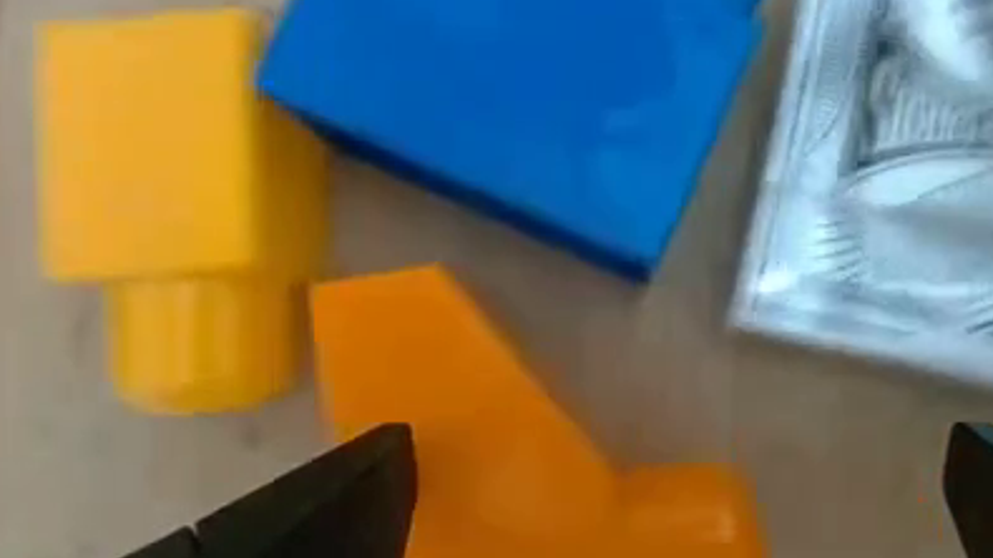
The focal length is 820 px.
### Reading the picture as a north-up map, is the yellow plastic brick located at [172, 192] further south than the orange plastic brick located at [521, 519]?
No.

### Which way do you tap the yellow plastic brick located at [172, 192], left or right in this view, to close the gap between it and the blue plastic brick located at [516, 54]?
Right.

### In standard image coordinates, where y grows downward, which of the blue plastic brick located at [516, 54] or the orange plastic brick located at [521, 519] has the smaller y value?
The blue plastic brick.

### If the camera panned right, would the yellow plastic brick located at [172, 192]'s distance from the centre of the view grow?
Yes.

